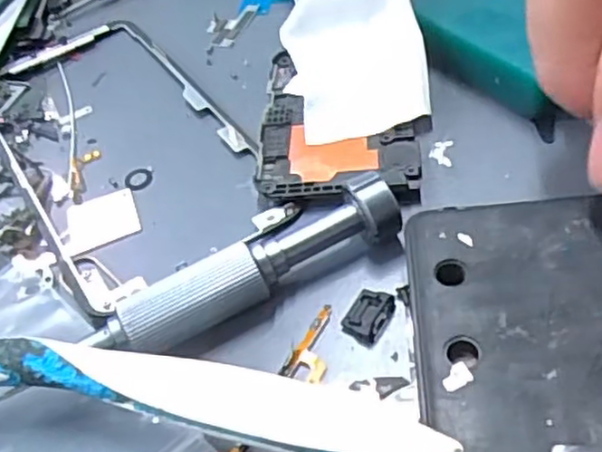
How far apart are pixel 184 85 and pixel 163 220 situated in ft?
0.20

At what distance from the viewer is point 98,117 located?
0.24 metres

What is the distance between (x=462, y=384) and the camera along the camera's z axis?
0.14 m

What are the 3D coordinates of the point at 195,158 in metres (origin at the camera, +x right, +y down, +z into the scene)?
(-0.033, -0.022, 0.217)

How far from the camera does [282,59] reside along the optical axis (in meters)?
0.24

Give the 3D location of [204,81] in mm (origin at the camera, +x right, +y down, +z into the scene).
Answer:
(-34, -51, 241)

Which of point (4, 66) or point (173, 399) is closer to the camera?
point (173, 399)

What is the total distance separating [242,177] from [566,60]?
0.321 feet

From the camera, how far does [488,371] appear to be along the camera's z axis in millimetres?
136

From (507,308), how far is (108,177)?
13.2 cm

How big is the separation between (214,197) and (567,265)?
0.335 feet

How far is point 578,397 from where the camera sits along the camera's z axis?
130mm

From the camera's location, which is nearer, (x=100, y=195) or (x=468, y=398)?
(x=468, y=398)

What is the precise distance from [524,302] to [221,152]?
10.8 cm

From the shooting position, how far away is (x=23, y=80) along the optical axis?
26.0cm

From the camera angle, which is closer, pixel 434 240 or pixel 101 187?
pixel 434 240

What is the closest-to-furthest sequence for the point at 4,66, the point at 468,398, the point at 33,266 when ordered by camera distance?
the point at 468,398
the point at 33,266
the point at 4,66

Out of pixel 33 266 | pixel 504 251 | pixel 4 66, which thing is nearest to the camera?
pixel 504 251

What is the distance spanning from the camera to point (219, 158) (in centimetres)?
21.4

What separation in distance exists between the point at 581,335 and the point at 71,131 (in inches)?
6.95

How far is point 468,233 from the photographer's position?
15.9 centimetres

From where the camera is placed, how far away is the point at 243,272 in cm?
16.8

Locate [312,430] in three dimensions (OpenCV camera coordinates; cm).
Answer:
(0.2, 3.8, 12.8)
